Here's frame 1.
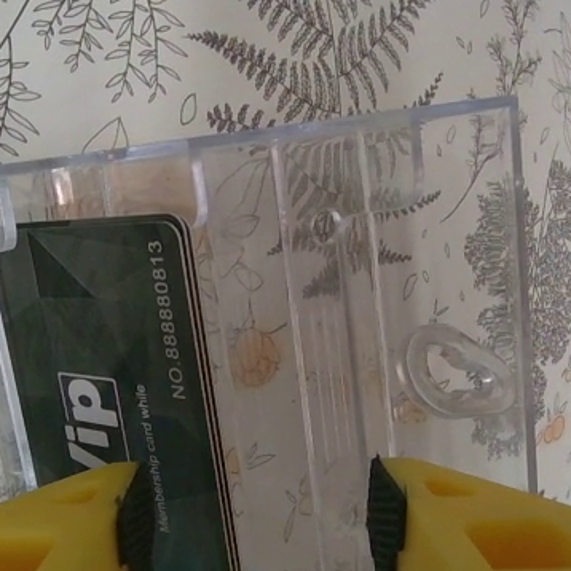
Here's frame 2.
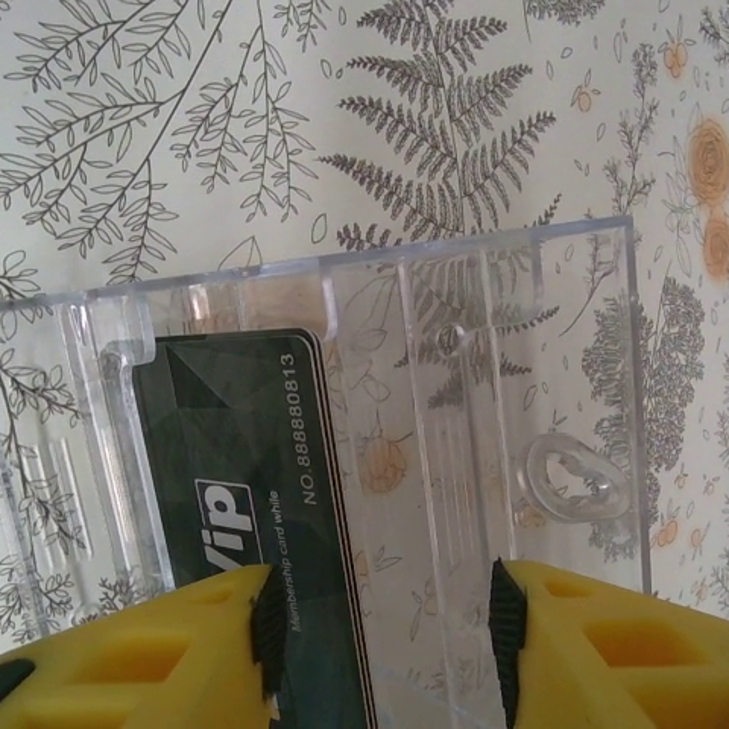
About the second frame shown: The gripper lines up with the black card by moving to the left.
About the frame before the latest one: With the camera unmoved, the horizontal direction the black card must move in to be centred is right.
